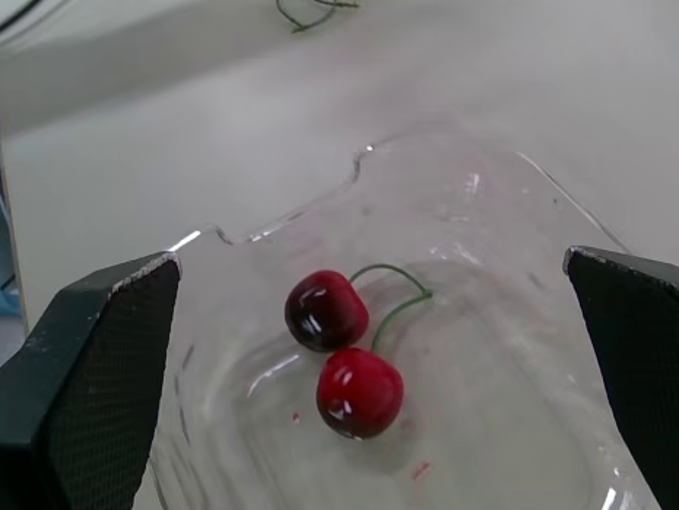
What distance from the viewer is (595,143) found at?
0.909 feet

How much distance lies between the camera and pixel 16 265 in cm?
27.1

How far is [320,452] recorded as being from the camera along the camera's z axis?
0.717ft

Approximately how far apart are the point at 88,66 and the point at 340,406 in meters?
0.26

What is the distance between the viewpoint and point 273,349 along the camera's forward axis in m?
0.24

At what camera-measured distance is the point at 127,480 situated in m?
0.07

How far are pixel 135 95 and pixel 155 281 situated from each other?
26.5cm

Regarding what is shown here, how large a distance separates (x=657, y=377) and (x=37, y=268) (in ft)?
0.87

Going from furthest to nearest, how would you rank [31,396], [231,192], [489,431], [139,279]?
[231,192]
[489,431]
[139,279]
[31,396]

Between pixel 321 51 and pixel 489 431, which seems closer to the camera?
pixel 489 431

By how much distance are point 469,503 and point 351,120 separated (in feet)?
0.61

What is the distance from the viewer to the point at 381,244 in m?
0.26

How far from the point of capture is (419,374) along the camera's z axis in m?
0.23

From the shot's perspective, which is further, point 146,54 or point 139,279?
point 146,54

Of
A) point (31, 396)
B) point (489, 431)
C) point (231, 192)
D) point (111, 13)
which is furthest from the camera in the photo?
point (111, 13)

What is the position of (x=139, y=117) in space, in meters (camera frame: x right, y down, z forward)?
(-0.111, -0.076, 0.311)

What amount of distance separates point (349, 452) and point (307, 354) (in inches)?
1.63

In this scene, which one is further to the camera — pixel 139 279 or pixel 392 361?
pixel 392 361

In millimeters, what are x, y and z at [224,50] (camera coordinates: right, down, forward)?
(-69, -121, 333)

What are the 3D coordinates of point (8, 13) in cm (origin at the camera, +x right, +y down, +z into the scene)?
(-21.9, -15.9, 36.3)

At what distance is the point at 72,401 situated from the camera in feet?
0.20

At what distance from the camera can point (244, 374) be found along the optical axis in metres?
0.23

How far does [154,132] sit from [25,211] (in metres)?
0.08
